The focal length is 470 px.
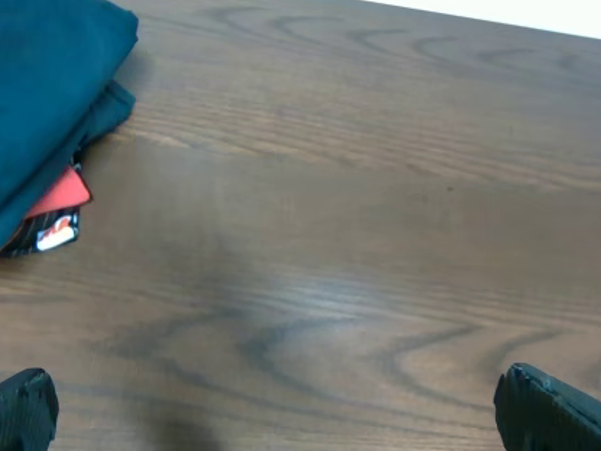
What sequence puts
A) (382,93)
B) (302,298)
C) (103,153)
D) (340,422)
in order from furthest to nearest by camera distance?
(382,93) → (103,153) → (302,298) → (340,422)

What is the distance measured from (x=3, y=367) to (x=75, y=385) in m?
0.06

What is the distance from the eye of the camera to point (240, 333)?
1.269 feet

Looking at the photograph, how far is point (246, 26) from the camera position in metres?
0.63

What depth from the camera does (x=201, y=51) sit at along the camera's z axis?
0.58 m

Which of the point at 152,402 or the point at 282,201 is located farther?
the point at 282,201

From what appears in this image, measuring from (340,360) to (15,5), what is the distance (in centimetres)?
41.8

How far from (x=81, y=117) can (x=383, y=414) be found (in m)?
0.35

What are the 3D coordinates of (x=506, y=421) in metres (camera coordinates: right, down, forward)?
(0.041, 0.039, 0.095)

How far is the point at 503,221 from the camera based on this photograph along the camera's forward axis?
516 mm

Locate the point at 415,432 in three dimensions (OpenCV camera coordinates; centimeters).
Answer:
(8.9, 16.2, 37.0)

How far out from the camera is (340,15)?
26.95 inches

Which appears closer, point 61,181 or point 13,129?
point 13,129

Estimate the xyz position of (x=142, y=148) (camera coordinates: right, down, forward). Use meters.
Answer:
(-0.163, -0.080, 0.476)

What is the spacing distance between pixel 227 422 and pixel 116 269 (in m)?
0.16

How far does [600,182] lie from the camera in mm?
585

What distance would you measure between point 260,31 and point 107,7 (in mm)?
242

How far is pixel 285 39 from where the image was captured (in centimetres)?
62.6

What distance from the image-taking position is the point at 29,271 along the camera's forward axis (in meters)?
0.38

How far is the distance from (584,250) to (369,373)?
29.4 cm

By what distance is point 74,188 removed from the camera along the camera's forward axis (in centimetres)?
40.4

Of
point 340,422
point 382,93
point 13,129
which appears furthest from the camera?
point 382,93
